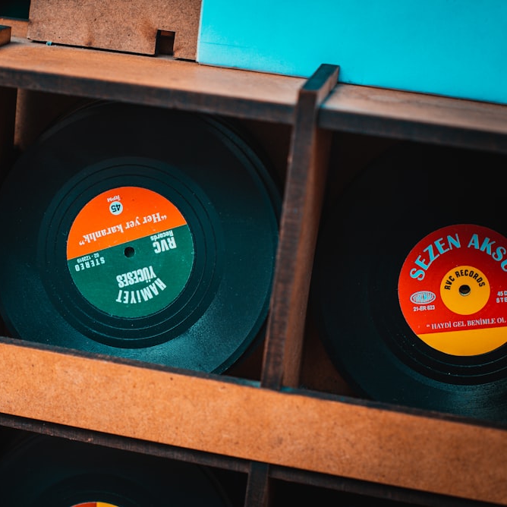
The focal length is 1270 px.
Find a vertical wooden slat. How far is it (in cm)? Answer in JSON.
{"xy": [298, 232], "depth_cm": 40.4}
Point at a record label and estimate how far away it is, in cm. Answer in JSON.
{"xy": [130, 252], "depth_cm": 45.0}
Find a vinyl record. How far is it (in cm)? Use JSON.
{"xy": [136, 237], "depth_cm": 44.9}
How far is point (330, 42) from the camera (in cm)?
43.2
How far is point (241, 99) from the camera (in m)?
0.40
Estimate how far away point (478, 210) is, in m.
0.43
